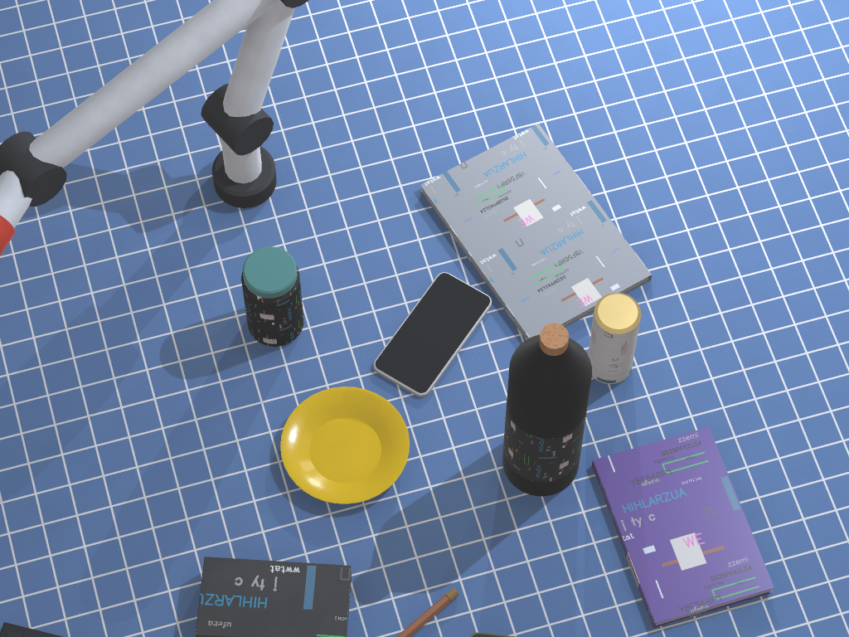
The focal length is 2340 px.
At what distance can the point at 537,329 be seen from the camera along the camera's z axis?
9.023 feet

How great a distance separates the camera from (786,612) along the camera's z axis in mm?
2601

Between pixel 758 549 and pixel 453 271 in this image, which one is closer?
pixel 758 549

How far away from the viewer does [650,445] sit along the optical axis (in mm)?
2679

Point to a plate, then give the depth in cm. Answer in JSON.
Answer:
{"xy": [345, 444], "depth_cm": 269.2}

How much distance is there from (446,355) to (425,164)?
0.268 m

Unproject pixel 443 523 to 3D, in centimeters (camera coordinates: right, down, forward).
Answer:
(2.1, 23.2, 265.0)

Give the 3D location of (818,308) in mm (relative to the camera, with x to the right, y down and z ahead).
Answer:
(468, -11, 2780)

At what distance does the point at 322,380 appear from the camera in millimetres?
2735

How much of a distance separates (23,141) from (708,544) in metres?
0.894

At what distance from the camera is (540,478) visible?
2623mm

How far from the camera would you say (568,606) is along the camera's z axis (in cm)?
260.4

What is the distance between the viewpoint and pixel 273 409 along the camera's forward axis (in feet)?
8.915

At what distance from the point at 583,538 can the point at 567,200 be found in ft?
1.430

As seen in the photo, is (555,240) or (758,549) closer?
(758,549)

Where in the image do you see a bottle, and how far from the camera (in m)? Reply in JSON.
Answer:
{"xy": [545, 411], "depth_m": 2.471}

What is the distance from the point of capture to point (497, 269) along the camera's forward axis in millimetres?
2788

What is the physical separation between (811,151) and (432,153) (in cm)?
46.7
